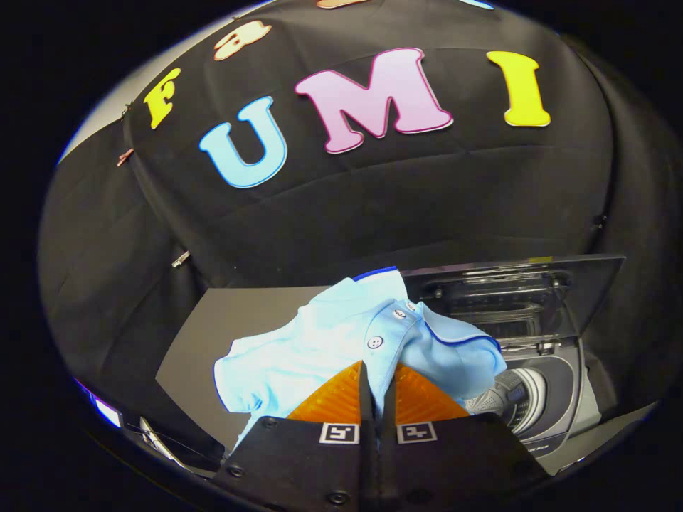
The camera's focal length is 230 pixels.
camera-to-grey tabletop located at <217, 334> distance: 0.37 m
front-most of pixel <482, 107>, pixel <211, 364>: pixel <211, 364>
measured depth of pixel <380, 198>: 0.71 m
